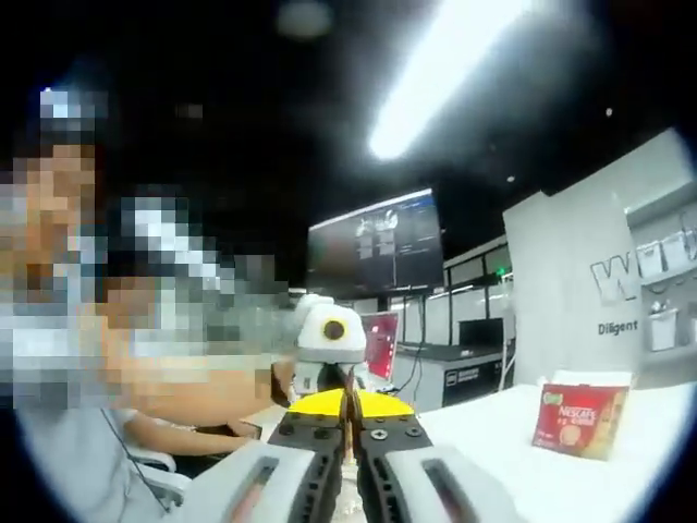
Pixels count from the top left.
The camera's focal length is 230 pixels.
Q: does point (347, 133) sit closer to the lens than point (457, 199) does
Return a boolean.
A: True
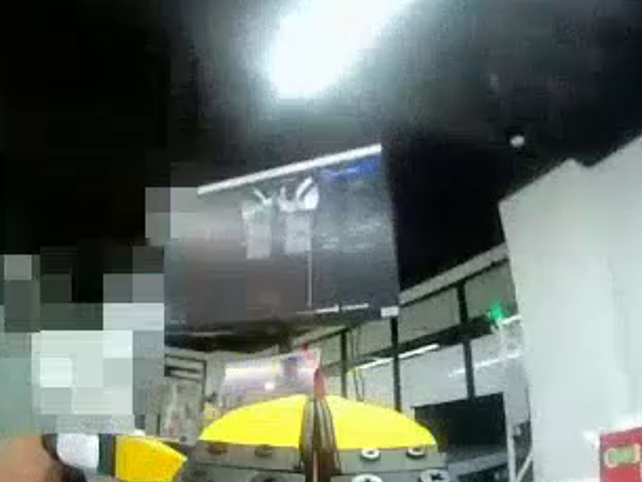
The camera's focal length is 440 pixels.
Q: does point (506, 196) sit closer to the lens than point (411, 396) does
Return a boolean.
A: True
